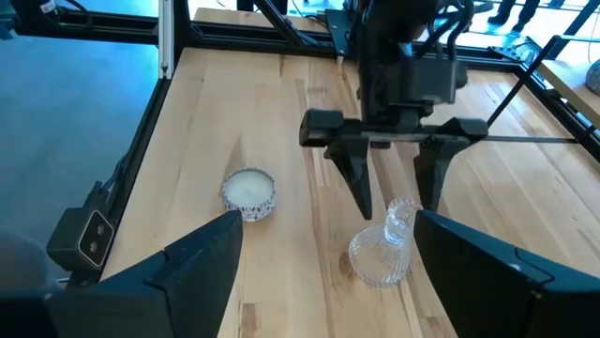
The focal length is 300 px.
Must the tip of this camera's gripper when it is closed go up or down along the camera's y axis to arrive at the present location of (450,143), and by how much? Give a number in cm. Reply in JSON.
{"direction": "up", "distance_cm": 4.4}

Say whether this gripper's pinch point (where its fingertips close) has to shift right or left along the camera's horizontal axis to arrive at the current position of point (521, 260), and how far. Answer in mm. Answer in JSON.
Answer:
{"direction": "right", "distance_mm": 38}

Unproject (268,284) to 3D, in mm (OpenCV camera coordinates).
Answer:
(-38, 118, 312)

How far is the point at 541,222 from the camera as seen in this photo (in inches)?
16.22

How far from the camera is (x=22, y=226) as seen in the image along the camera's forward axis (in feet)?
3.81

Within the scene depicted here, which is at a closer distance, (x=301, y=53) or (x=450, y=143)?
(x=450, y=143)

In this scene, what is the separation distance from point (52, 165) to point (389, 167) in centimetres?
155.4

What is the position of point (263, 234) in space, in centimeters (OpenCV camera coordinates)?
(-4.7, 7.4, 34.9)

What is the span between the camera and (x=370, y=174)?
43.1 centimetres

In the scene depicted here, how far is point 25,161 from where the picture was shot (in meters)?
1.35

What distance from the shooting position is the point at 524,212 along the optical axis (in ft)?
1.38

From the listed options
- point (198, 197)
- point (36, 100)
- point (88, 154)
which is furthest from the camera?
point (36, 100)

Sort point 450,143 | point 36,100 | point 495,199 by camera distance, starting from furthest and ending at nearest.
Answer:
point 36,100 > point 495,199 > point 450,143

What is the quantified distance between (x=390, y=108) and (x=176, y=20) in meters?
0.46

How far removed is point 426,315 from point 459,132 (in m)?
0.19

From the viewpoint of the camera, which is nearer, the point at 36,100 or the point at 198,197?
the point at 198,197

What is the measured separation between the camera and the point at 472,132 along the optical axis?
292 mm

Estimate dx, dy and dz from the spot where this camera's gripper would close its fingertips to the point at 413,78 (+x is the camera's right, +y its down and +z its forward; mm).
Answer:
(76, -91, 132)

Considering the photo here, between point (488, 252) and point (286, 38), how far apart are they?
1.976 feet

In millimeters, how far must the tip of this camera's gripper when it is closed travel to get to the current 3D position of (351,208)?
284

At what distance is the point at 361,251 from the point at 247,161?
0.19m

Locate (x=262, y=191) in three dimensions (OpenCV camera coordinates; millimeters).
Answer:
(-49, 25, 352)

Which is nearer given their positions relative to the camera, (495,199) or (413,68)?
(413,68)

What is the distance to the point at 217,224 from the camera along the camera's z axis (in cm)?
9.1

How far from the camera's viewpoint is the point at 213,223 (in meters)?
0.09

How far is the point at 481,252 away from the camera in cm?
7.3

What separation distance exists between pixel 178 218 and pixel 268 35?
1.450 feet
